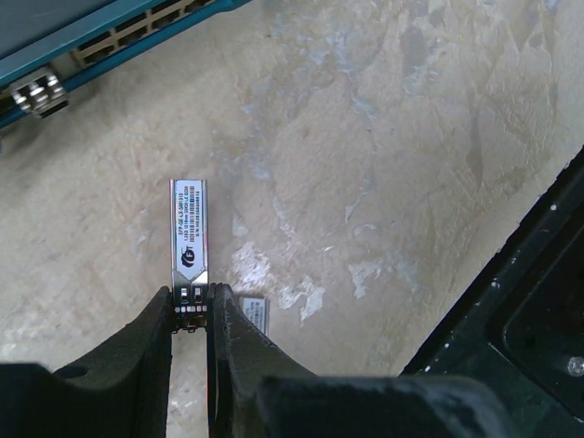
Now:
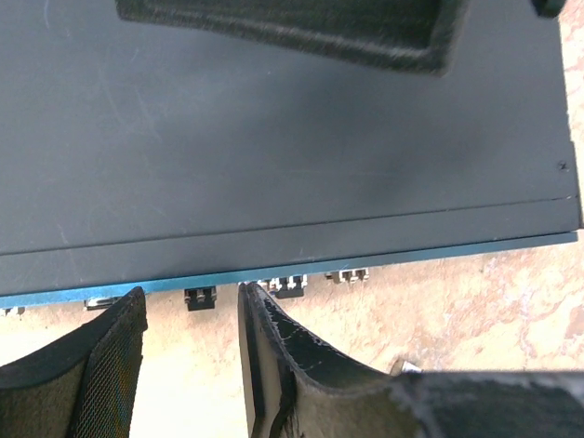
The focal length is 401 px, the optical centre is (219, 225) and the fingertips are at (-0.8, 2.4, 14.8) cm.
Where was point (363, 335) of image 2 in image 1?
[149, 174]
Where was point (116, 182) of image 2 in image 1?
out of view
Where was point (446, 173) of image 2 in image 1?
out of view
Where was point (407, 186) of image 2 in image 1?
out of view
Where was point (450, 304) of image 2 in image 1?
[245, 92]
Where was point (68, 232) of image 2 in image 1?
out of view
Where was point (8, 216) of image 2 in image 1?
out of view
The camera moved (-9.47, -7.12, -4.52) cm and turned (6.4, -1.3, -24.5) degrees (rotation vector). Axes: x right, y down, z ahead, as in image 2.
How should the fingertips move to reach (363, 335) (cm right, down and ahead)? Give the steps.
Same point in image 1: (149, 174)
Lens distortion: small
Without the rotation = (149, 174) rotated by (-6.4, 1.3, 24.5) degrees = (176, 196)
Shift in x = 176 - 363 = -187 px
Pixels from centre = 176 - 219 = -43 px
Depth = (focal length * move right - pixels from centre * move ahead) / shift = (401 * (-9.47) - (-43) * (-4.52)) / (-187) = (-3797.47 - 194.36) / (-187) = -3991.83 / (-187) = 21.3 cm
Right of the camera = (x - centre x) * depth / focal length = (363 - 219) * 21.3 / 401 = 7.6 cm
Down from the camera = (y - centre y) * depth / focal length = (335 - 225) * 21.3 / 401 = 5.8 cm
Offset = (right, down, depth) - fingertips = (7.6, 5.8, 21.3) - (-0.8, 2.4, 14.8) = (8.4, 3.4, 6.5) cm
Is that point where the fingertips would close? no
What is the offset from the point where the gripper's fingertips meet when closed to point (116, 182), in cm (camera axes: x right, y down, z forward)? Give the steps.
Same point in image 1: out of view, so can't triangulate
Estimated depth ~ 15.9 cm
Right of the camera = (x - centre x) * depth / focal length = (116 - 219) * 15.9 / 401 = -4.1 cm
Down from the camera = (y - centre y) * depth / focal length = (182 - 225) * 15.9 / 401 = -1.7 cm
Offset = (right, down, depth) - fingertips = (-4.1, -1.7, 15.9) - (-0.8, 2.4, 14.8) = (-3.3, -4.1, 1.1) cm
Is that point where the fingertips would close? no
